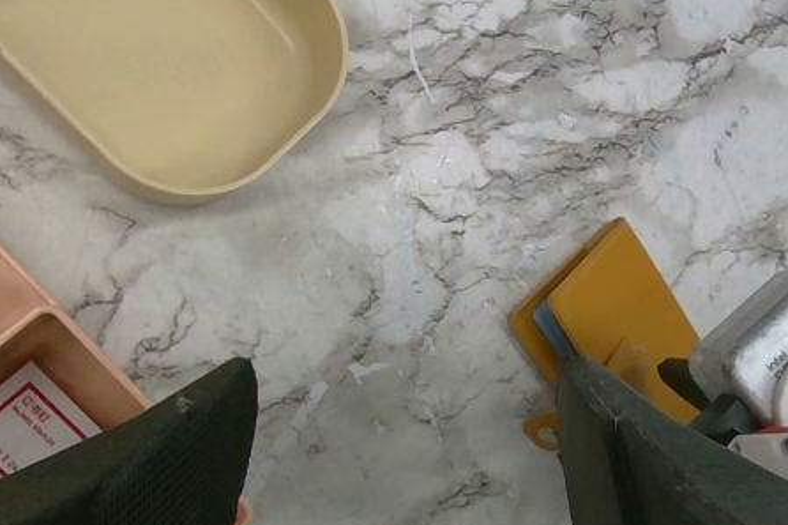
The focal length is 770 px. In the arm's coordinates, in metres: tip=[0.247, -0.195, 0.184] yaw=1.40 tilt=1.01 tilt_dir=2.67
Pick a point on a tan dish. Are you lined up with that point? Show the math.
Tan dish: at (158, 16)
Where the gripper would land if lowered vertically: (235, 352)
Gap right in the picture ≈ -0.032 m
Gap up in the picture ≈ 0.129 m
Picture right, in the arm's axes = (cos(yaw), sin(yaw)) = (cos(1.40), sin(1.40)) = (0.170, 0.985)
Picture up, in the arm's axes = (-sin(yaw), cos(yaw)) = (-0.985, 0.170)
Move = gap right · picture right + gap up · picture up = -0.032 · (0.170, 0.985) + 0.129 · (-0.985, 0.170) = (-0.133, -0.010) m
Target = tip + move = (0.247, -0.195) + (-0.133, -0.010) = (0.114, -0.205) m
Distance to move = √((-0.133)² + (-0.010)²) = 0.133 m
Lined up (within 0.02 m)? 0.133 ≥ 0.02, so no
